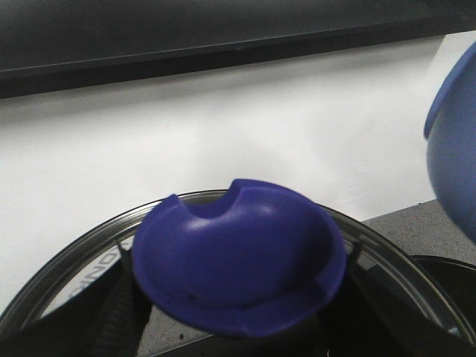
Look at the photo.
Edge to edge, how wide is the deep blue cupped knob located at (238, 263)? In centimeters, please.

5

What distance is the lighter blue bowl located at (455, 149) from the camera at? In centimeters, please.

22

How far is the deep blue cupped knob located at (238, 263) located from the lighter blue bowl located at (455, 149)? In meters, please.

0.18

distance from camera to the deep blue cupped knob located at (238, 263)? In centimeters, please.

10

